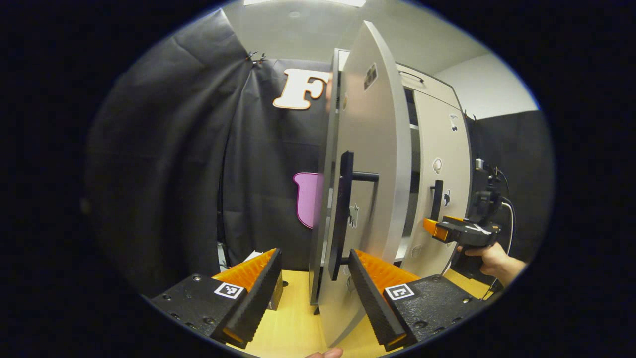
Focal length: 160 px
far object point (308, 193) vs the door at (446, 199): point (308, 193)
depth at point (199, 193): 466 mm
depth of point (199, 128): 415 mm
